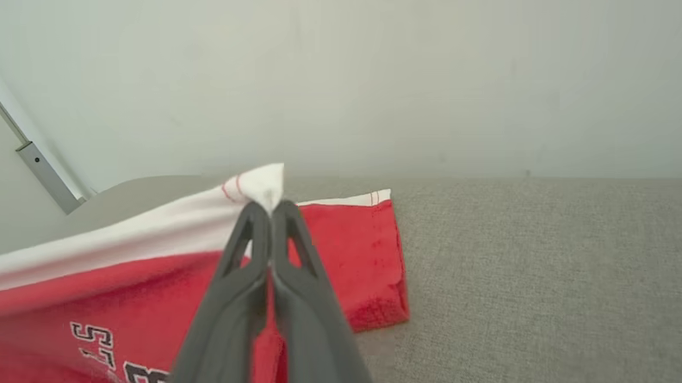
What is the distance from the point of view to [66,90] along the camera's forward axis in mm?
756

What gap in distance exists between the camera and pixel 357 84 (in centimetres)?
50.1

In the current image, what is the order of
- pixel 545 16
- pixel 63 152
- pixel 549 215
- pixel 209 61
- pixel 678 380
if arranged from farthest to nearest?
pixel 63 152 → pixel 209 61 → pixel 545 16 → pixel 549 215 → pixel 678 380

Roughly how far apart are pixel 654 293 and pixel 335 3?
1.214ft

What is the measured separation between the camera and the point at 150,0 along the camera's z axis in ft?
1.772

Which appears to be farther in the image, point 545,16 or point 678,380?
point 545,16

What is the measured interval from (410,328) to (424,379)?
32 millimetres

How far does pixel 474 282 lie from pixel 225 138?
48.7cm

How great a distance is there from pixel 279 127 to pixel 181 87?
0.177m

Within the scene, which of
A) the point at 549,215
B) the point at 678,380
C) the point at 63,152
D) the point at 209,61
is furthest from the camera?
the point at 63,152

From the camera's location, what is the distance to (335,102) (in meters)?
0.530

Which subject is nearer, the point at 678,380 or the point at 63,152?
the point at 678,380

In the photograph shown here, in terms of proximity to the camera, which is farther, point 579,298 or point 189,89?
point 189,89

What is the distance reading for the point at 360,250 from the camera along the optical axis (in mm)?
307

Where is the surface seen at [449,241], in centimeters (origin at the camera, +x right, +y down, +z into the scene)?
(7.4, 3.4, 30.7)

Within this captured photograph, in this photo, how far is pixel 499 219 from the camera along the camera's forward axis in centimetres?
31.5

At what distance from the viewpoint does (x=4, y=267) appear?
0.556 ft

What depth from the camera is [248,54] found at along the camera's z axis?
53.5 centimetres

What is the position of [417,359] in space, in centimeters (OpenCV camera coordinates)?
(4.0, 8.9, 23.8)

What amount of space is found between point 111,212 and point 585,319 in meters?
0.497

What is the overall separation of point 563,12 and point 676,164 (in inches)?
7.21

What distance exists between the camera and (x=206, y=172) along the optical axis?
0.734 meters

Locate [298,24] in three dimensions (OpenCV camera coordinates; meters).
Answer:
(-0.049, -0.194, 0.480)
